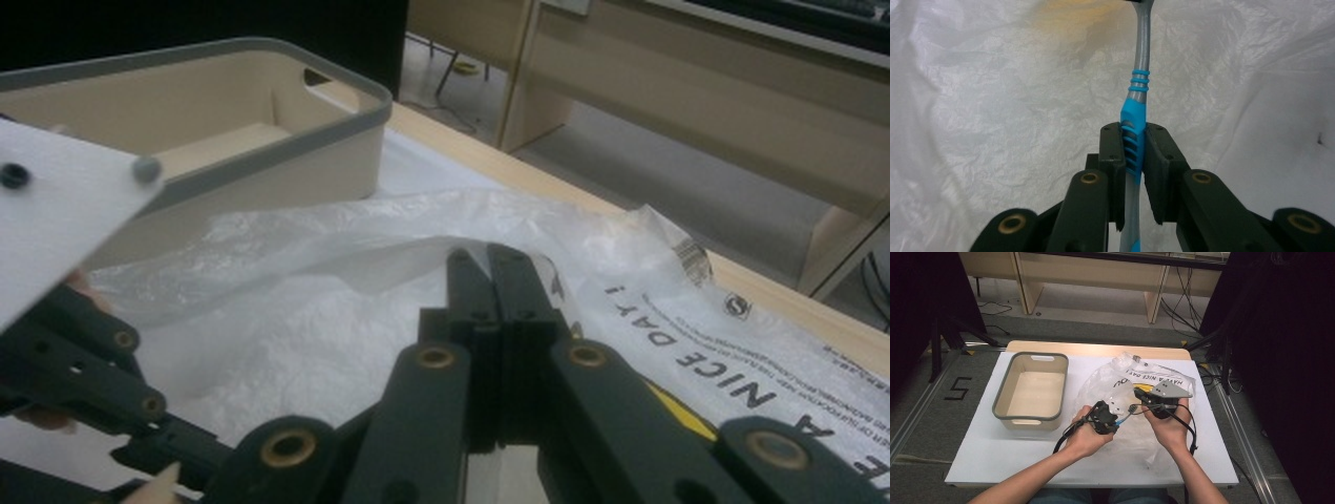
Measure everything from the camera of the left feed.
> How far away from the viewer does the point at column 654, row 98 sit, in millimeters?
1438 millimeters
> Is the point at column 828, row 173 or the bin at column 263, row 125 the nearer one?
the bin at column 263, row 125
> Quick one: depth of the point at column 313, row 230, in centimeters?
28.8 centimeters
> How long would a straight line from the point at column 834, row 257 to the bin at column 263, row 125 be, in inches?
64.9 inches
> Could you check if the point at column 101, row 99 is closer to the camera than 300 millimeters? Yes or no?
no
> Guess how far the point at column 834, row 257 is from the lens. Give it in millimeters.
1378 millimeters
